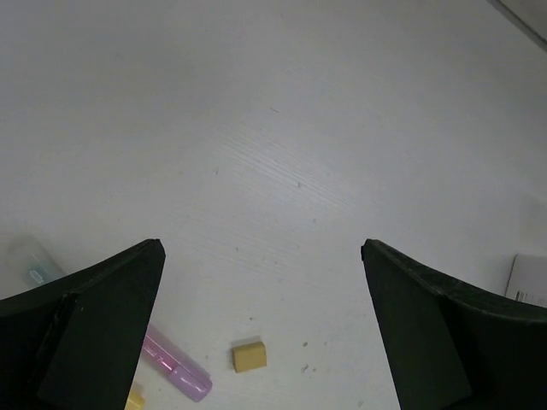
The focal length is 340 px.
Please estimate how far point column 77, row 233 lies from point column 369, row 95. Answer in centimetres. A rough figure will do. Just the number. 33
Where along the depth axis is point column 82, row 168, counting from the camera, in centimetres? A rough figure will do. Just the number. 29
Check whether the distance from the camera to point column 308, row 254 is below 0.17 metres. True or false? False
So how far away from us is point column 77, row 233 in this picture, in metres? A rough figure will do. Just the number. 0.29
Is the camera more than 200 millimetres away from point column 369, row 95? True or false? True
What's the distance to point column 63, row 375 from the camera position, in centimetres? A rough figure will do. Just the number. 8
